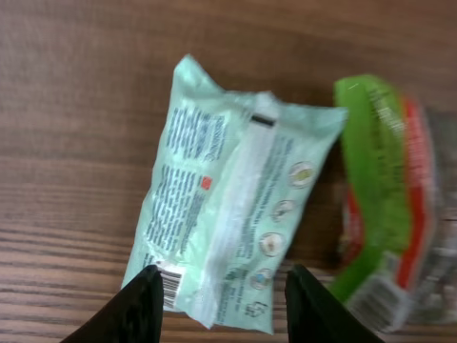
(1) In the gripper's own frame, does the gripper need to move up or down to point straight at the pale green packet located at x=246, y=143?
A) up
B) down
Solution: A)
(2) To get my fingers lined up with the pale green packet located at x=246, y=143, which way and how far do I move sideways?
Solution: 0.9 cm right.
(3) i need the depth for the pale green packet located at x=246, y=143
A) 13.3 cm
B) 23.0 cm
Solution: A)
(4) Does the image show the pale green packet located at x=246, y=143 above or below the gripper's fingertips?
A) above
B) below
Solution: A)
